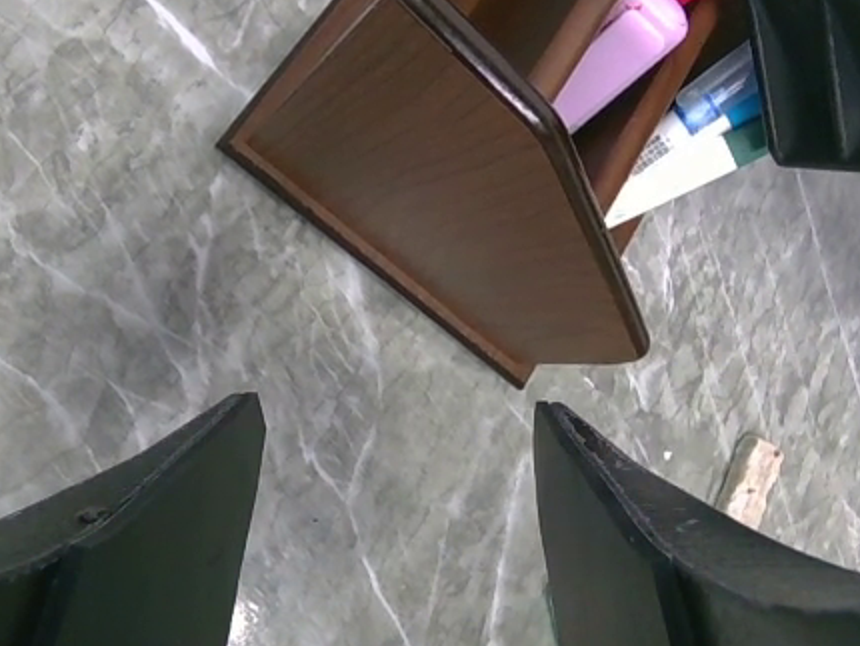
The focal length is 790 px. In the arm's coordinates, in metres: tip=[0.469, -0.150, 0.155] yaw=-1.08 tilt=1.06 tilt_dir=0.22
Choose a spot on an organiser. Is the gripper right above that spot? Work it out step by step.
Organiser: pixel (405, 127)
Spot straight below the gripper: (239, 412)
Error right in the image: about 0.017 m
Error up in the image: about 0.072 m
Image right, in the arm's axes = (cos(yaw), sin(yaw)) = (cos(-1.08), sin(-1.08)) = (0.471, -0.882)
Image up, in the arm's axes = (-sin(yaw), cos(yaw)) = (0.882, 0.471)
Move = error right * image right + error up * image up = 0.017 * (0.471, -0.882) + 0.072 * (0.882, 0.471) = (0.072, 0.019) m
Target = tip + move = (0.469, -0.150) + (0.072, 0.019) = (0.541, -0.131) m
Length of the move = sqrt(0.072^2 + 0.019^2) = 0.074 m
Lined up (within 0.02 m)? 0.074 >= 0.02, so no
